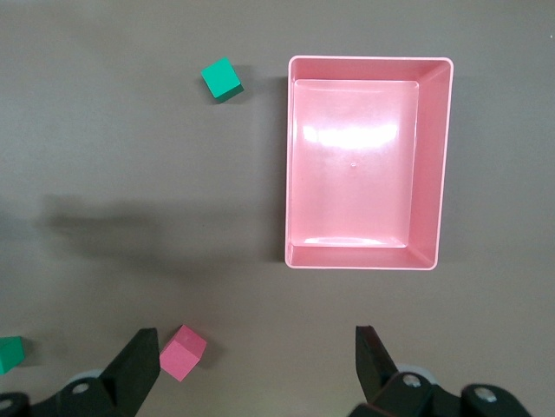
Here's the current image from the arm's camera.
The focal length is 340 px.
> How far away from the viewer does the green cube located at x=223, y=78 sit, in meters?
Looks like 0.541 m.
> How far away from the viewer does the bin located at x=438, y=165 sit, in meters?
Looks like 0.520 m.
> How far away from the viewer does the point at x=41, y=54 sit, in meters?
Looks like 0.588 m.
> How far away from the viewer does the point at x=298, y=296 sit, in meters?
Looks like 0.647 m.
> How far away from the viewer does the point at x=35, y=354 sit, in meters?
Looks like 0.677 m.
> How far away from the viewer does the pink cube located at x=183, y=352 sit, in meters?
Looks like 0.603 m.
